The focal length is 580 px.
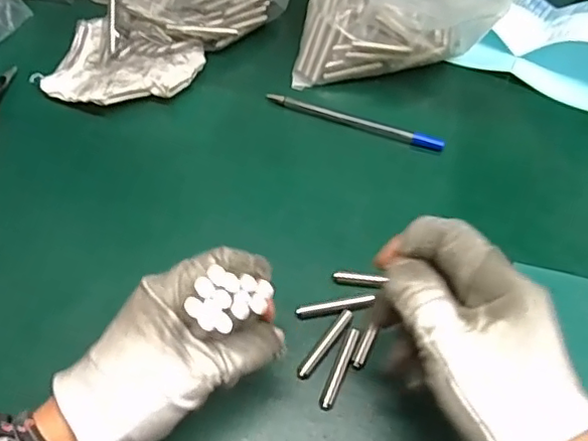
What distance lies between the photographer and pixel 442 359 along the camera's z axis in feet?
0.747

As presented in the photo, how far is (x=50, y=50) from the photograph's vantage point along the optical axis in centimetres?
48.6

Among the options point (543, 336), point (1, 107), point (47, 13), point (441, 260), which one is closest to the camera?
point (543, 336)

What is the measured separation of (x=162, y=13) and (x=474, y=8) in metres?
0.245

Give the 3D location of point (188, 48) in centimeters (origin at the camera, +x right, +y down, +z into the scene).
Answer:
(-8.7, -14.3, 47.7)

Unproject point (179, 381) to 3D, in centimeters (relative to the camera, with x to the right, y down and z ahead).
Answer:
(-5.1, 7.2, 26.3)

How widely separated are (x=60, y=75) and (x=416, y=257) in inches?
13.55

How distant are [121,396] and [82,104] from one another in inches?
10.32

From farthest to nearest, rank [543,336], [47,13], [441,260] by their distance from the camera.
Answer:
[47,13] → [441,260] → [543,336]

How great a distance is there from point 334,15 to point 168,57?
0.457 ft

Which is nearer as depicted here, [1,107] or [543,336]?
[543,336]

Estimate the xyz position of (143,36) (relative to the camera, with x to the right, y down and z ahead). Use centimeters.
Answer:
(-12.5, -15.3, 47.8)

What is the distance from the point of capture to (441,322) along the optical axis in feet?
0.776

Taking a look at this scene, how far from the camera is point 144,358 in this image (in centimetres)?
26.5

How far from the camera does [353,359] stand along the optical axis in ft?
1.100

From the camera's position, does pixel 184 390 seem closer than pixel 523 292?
No

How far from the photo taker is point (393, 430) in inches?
12.51

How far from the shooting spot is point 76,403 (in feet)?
0.862

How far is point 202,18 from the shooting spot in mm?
480

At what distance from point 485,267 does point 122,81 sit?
0.325 meters

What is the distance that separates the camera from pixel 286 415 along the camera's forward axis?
32.5 centimetres

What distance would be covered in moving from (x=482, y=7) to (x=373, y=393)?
26.1cm
